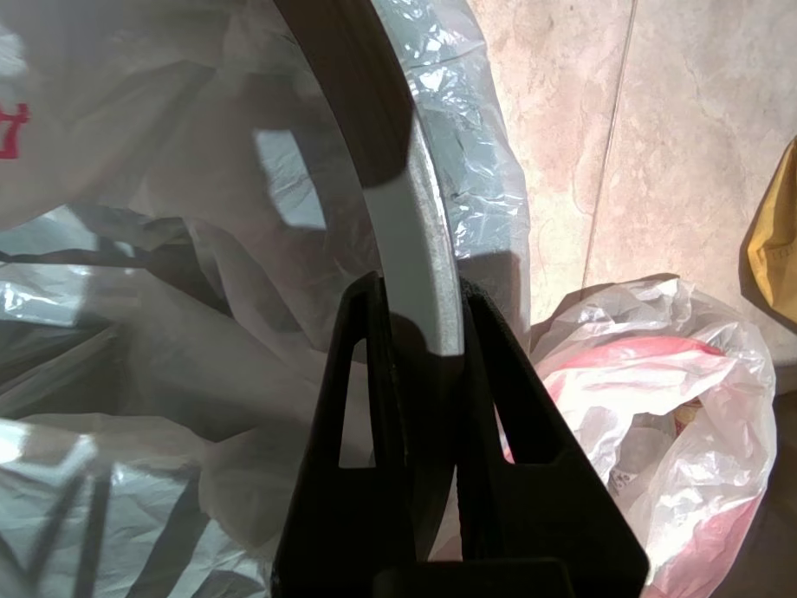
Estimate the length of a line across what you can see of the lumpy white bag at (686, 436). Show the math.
Physical size ≈ 21.4 cm
Edges: (616, 283), (739, 550)
Size in pixels = √((739 − 616)² + (550 − 283)²) = 294 px
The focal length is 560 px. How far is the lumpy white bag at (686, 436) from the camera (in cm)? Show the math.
Depth = focal length × physical size ÷ size in pixels = 560 × 21.4 ÷ 294 = 40.8 cm
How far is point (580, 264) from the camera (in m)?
0.471
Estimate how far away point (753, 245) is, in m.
0.495
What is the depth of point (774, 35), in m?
0.434
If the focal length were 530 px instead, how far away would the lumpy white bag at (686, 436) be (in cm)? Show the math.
Depth = focal length × physical size ÷ size in pixels = 530 × 21.4 ÷ 294 = 38.6 cm
